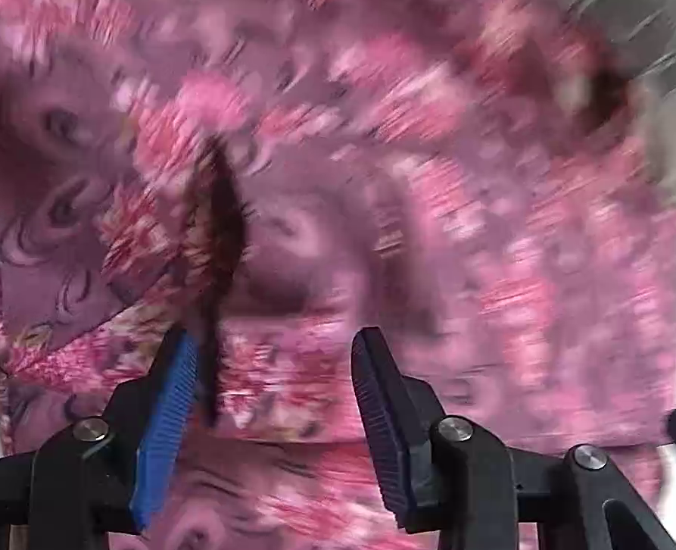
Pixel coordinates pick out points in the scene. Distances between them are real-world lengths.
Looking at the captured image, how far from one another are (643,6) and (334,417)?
337 millimetres

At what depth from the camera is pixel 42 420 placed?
10.6cm

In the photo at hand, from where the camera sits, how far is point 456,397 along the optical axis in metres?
0.165

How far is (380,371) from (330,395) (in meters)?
0.045

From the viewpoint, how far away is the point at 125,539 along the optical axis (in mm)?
112

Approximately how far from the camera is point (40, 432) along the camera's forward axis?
0.105m

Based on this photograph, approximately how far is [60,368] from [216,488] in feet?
0.194

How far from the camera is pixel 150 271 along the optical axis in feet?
0.424

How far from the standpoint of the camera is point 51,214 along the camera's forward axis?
0.373ft

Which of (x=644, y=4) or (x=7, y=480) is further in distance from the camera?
(x=644, y=4)

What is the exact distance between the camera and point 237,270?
0.449 ft

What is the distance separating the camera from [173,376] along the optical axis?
0.313ft

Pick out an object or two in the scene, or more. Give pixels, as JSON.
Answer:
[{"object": "floral garment", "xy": [372, 119]}]

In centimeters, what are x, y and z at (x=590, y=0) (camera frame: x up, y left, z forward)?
(17.3, -17.6, 23.7)

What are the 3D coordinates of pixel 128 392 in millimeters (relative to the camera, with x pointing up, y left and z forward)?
(-25, 42, 87)

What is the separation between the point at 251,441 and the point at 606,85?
29.5cm

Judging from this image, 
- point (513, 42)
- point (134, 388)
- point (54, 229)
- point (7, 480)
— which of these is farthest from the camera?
point (513, 42)

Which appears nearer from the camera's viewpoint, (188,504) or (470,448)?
(470,448)
